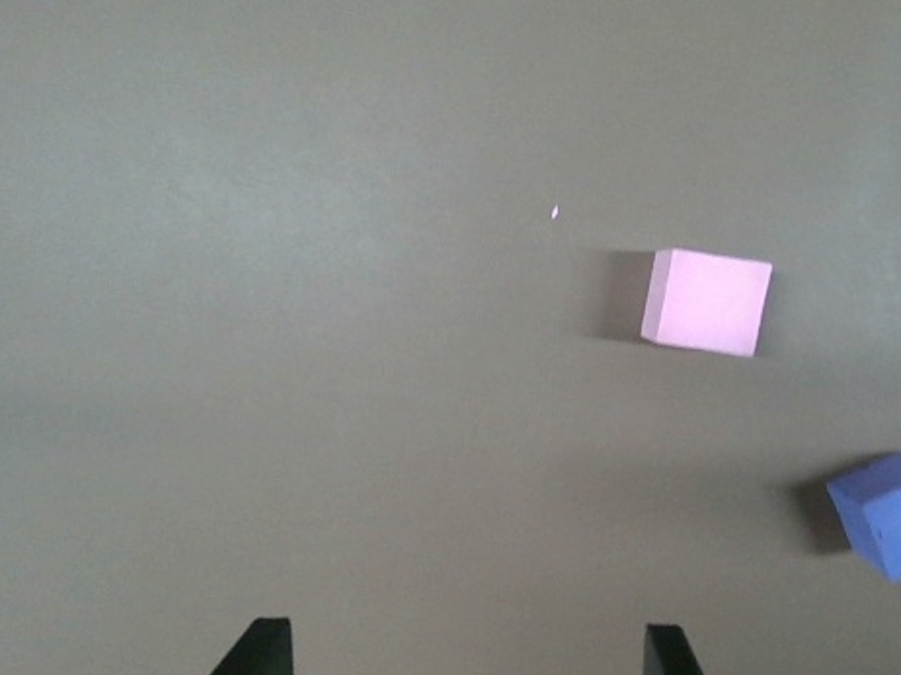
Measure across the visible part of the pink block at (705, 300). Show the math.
True size: about 5.8 cm
Endpoints: (698, 348), (713, 256)
Apparent size = sqrt((713 - 698)^2 + (348 - 256)^2) = 93 px
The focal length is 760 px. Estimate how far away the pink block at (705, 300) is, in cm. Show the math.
Depth = focal length * true size / apparent size = 760 * 5.8 / 93 = 47.4 cm
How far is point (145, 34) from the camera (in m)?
0.504
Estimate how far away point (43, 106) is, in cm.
51.0
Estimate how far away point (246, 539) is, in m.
0.552
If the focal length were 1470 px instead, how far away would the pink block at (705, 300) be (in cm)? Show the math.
Depth = focal length * true size / apparent size = 1470 * 5.8 / 93 = 91.7 cm
